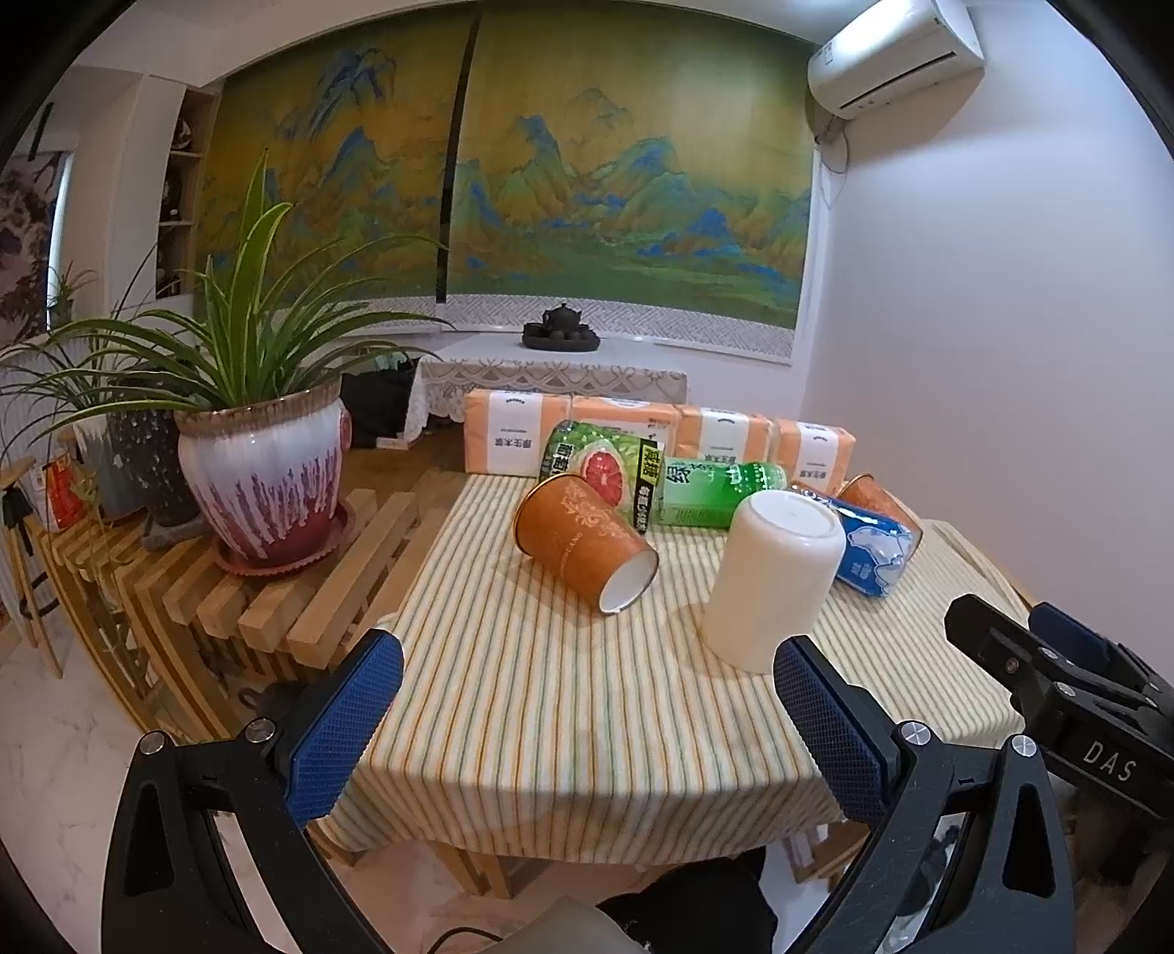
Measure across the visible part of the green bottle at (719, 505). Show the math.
Physical size ≈ 6.3 cm
Edges: (718, 529), (722, 461)
Size in pixels = √((722 − 718)² + (529 − 461)²) = 68 px
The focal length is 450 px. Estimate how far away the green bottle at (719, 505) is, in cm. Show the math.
Distance from the camera = focal length × physical size ÷ size in pixels = 450 × 6.3 ÷ 68 = 41.7 cm
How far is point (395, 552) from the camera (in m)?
0.404
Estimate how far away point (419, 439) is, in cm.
136.2
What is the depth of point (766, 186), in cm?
145.6
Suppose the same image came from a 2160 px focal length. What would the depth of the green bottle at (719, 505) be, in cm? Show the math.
Distance from the camera = focal length × physical size ÷ size in pixels = 2160 × 6.3 ÷ 68 = 200.1 cm
